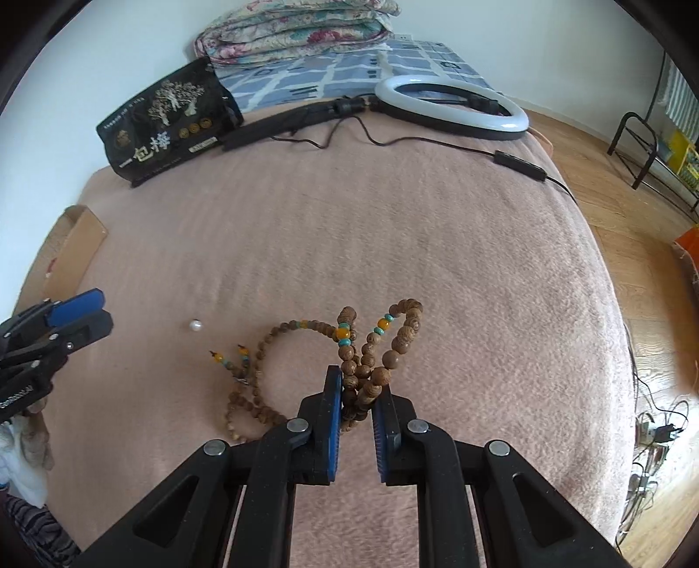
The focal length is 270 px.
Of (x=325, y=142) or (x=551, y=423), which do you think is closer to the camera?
(x=551, y=423)

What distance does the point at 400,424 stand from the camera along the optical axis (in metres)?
0.080

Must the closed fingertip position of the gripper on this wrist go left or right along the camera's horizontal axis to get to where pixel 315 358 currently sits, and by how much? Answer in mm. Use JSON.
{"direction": "left", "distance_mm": 25}

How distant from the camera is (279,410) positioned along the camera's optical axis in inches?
6.18

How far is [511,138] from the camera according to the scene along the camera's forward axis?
273mm

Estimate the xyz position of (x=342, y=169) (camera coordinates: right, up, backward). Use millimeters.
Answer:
(-10, 140, -257)

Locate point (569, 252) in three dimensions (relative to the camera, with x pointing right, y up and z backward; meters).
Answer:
(0.206, 0.048, -0.189)

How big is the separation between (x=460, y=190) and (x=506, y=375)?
17.6 cm

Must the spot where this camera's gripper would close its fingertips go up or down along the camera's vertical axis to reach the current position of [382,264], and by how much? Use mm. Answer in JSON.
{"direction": "up", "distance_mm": 65}

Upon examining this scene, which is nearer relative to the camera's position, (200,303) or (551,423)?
(551,423)

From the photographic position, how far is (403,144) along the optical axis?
10.73 inches

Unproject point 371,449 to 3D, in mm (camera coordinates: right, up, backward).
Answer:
(11, -87, -143)

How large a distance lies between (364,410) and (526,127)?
16.62 inches

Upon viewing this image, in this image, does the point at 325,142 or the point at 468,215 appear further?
the point at 325,142

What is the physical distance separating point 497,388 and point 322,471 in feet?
0.443

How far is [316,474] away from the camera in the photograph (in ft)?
0.202

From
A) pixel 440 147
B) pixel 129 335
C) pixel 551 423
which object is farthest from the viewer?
pixel 440 147

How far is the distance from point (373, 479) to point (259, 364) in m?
0.105

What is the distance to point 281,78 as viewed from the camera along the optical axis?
20.24 inches

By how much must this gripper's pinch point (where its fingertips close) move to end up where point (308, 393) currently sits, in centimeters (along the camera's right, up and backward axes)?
(-2.9, -2.0, -3.1)

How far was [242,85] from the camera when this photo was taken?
0.532 metres

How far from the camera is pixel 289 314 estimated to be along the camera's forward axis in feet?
0.611

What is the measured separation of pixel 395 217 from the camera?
0.218 meters

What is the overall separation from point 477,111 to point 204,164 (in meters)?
0.429

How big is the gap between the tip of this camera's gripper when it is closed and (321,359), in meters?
0.045

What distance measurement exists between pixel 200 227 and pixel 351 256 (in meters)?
0.168

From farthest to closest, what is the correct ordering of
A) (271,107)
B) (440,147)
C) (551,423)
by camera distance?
(271,107) → (440,147) → (551,423)
